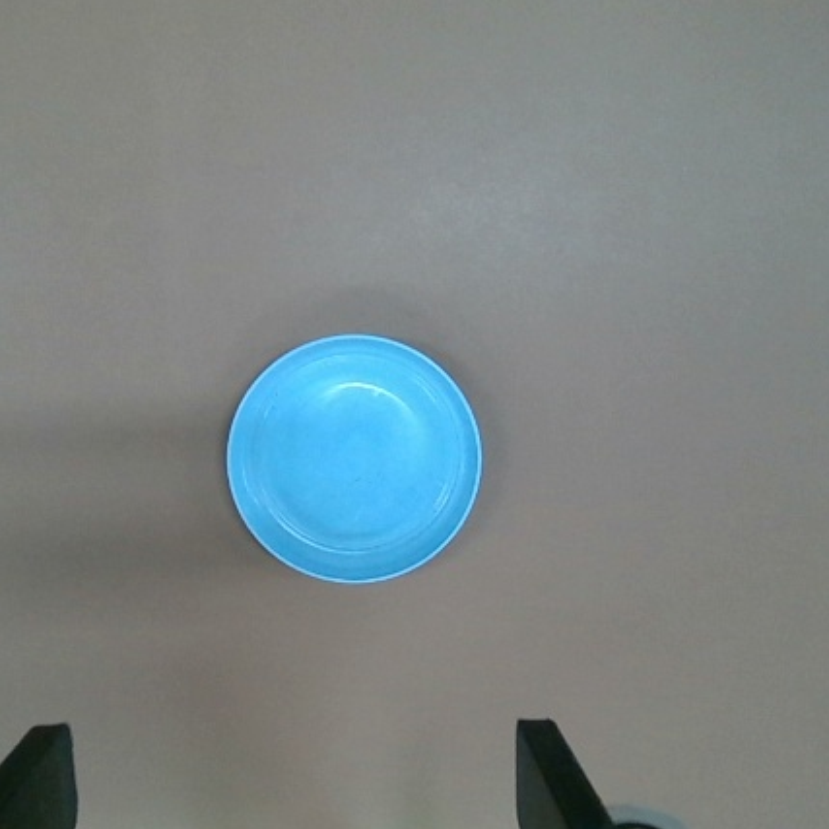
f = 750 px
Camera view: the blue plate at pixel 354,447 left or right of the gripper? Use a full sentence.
Compared with the jaws, the blue plate at pixel 354,447 is off to the right.
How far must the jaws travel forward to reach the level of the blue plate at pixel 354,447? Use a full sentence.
Looking down the gripper's axis, the fingertips are behind the blue plate at pixel 354,447 by 0.442 meters.
